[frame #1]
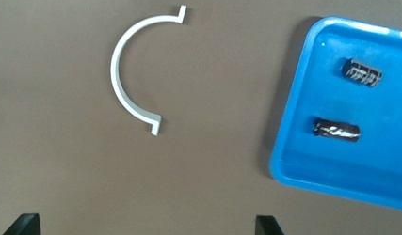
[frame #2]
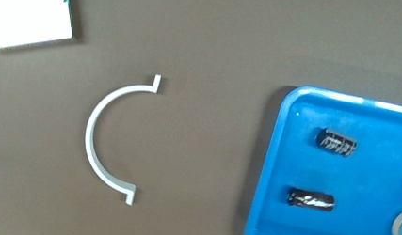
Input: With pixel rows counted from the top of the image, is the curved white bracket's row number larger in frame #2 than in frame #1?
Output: Yes.
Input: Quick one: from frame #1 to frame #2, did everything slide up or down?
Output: Down.
